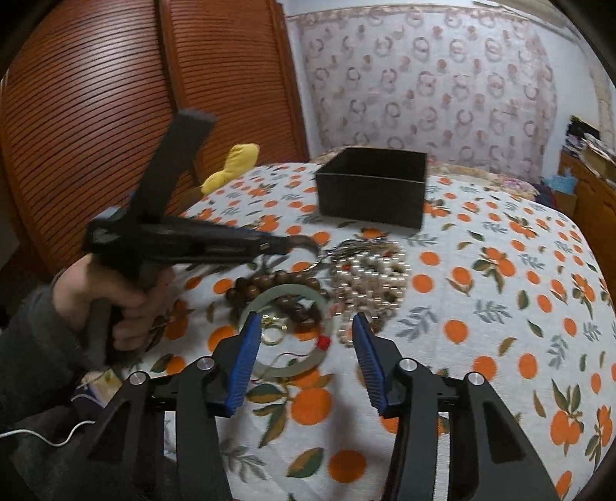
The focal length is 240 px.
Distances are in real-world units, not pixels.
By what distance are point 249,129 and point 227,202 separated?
31.82 inches

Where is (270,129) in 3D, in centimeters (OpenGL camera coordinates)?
(-19.0, 68.8, -110.9)

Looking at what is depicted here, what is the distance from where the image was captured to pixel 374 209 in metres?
0.254

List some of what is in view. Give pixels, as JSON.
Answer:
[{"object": "pale green jade bangle", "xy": [303, 363]}, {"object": "wooden slatted wardrobe", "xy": [96, 96]}]

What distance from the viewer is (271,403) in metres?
0.130

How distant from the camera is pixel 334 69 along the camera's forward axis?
1647 millimetres

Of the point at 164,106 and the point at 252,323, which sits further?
the point at 164,106

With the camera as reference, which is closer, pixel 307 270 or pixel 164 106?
pixel 307 270

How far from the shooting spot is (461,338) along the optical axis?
13.9 centimetres

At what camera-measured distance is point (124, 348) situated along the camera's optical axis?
0.145 m

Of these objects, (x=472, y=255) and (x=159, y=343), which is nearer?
(x=159, y=343)

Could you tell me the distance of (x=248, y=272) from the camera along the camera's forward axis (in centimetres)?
23.3

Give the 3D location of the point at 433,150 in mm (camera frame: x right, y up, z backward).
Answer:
(1112, 960, -1703)

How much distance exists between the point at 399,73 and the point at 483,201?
193.5 cm

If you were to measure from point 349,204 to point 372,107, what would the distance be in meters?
2.037

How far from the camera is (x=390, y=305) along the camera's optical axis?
165mm

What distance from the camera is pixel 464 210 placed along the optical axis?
0.857 ft

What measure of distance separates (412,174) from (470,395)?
1.063ft
